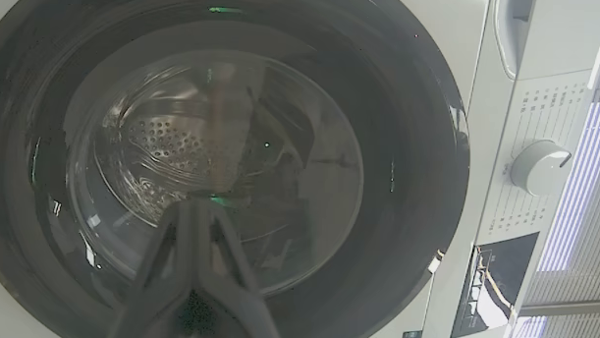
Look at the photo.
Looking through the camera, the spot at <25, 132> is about 0.387 m away.
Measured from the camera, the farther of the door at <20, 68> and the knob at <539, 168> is the knob.
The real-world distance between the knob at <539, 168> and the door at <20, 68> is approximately 0.471 m.
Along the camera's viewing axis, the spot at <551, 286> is 1.936 m out.
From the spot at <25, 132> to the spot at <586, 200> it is 1.729 m.
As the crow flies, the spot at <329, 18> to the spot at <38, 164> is 0.284 m.
